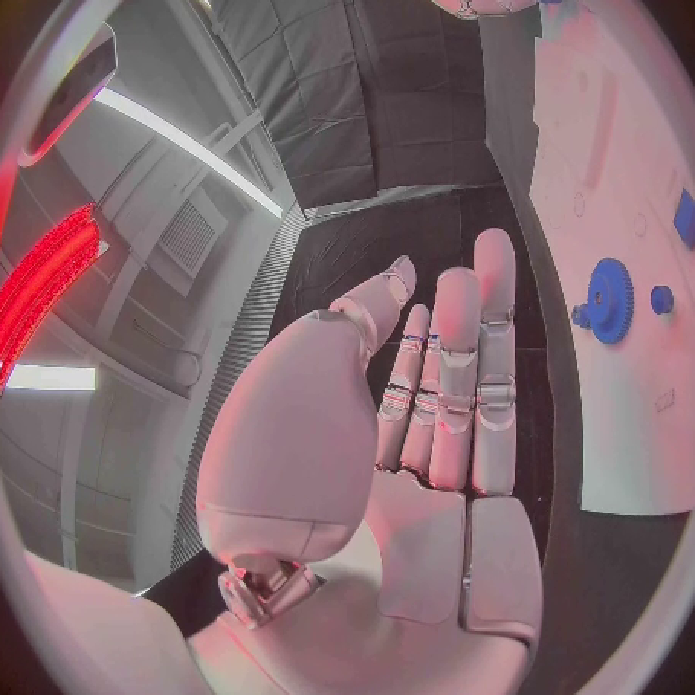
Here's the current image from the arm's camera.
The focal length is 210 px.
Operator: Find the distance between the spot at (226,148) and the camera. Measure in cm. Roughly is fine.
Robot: 136 cm.
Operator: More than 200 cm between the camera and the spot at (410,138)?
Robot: No.
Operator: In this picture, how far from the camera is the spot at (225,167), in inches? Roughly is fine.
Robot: 45 in.
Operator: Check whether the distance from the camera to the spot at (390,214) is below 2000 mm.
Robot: Yes.
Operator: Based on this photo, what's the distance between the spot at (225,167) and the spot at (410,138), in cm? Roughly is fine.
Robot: 126 cm.
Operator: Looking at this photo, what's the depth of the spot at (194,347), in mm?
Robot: 1342 mm.
